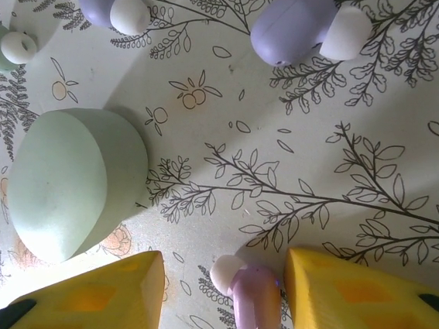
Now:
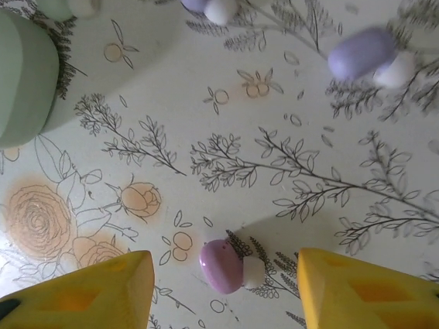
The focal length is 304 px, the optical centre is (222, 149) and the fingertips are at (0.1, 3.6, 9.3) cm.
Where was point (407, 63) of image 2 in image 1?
[354, 22]
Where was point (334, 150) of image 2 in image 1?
[297, 156]
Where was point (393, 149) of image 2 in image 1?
[376, 142]
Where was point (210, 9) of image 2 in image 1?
[114, 21]
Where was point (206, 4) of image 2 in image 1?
[109, 16]
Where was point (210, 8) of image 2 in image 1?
[113, 20]
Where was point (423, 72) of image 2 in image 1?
[396, 25]
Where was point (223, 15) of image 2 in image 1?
[128, 23]
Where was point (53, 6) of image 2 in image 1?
out of view
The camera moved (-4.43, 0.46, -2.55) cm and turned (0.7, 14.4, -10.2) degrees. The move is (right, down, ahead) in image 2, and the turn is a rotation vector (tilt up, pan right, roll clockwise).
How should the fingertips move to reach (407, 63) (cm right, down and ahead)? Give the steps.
Same point in image 1: (354, 22)
Lens distortion: small
Without the rotation = (354, 22) rotated by (-0.7, -14.4, 10.2) degrees = (288, 53)
Disparity in x = 288 − 407 = -119 px
Pixels from centre = 288 − 222 = 66 px
Depth = (focal length × move right − pixels from centre × move ahead) ÷ disparity = (304 × (-4.43) − 66 × (-2.55)) ÷ (-119) = (-1346.72 − (-168.3)) ÷ (-119) = -1178.42 ÷ (-119) = 9.9 cm
Right of the camera ≈ 6.2 cm
Down from the camera ≈ -2.9 cm
From the fingertips = (right, down, depth) − fingertips = (6.2, -2.9, 9.9) − (0.1, 3.6, 9.3) = (6.1, -6.5, 0.6) cm
Between the fingers? no
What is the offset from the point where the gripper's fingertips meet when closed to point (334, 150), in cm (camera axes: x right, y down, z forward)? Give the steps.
Same point in image 1: (297, 156)
Lens distortion: small
Without the rotation = (297, 156) rotated by (-0.7, -14.4, 10.2) degrees = (217, 166)
Disparity in x = 217 − 334 = -117 px
Pixels from centre = 217 − 222 = -5 px
Depth = (focal length × move right − pixels from centre × move ahead) ÷ disparity = (304 × (-4.43) − (-5) × (-2.55)) ÷ (-117) = (-1346.72 − 12.75) ÷ (-117) = -1359.47 ÷ (-117) = 11.6 cm
Right of the camera = (x − centre x) × depth ÷ focal length = (334 − 222) × 11.6 ÷ 304 = 4.3 cm
Down from the camera = (y − centre y) × depth ÷ focal length = (150 − 149) × 11.6 ÷ 304 = 0.0 cm
From the fingertips = (right, down, depth) − fingertips = (4.3, 0.0, 11.6) − (0.1, 3.6, 9.3) = (4.2, -3.6, 2.3) cm
Between the fingers? no
